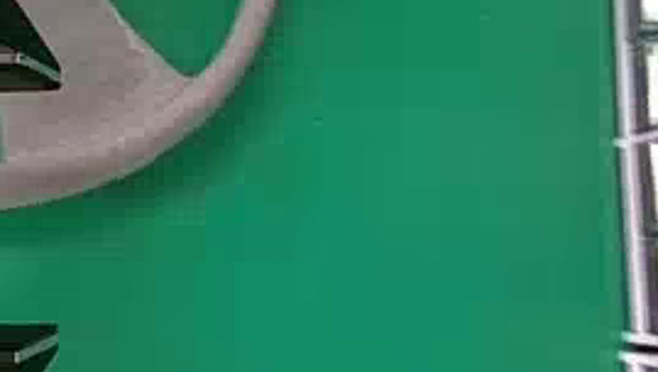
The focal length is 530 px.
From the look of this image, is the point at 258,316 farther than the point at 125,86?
Yes

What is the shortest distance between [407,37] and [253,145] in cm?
14.1

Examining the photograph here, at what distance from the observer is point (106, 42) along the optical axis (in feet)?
0.840

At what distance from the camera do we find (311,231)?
0.308 m

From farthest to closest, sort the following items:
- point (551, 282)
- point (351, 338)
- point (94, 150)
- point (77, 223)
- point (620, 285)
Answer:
point (620, 285)
point (551, 282)
point (351, 338)
point (77, 223)
point (94, 150)

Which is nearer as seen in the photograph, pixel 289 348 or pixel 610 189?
pixel 289 348

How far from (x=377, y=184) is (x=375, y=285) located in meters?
0.063

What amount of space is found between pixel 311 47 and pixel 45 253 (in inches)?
7.60

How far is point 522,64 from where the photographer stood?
1.368 feet

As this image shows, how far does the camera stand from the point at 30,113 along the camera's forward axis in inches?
9.40

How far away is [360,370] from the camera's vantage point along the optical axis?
305 millimetres

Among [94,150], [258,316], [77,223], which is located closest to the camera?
[94,150]

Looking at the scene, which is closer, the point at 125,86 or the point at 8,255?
the point at 8,255

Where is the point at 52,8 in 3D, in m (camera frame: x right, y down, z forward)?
(-0.132, -0.085, 0.245)

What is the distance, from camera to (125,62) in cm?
25.9

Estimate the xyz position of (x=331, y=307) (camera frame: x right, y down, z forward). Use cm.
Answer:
(0.1, 7.0, 30.5)

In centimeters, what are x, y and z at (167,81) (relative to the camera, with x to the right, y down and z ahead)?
(-8.2, -5.3, 26.5)

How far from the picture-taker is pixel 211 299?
10.66 inches

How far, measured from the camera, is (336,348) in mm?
300

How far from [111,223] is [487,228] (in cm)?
24.8

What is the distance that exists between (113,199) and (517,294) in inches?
10.87

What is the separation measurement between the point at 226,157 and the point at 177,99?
0.053 m

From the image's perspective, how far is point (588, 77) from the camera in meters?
0.451
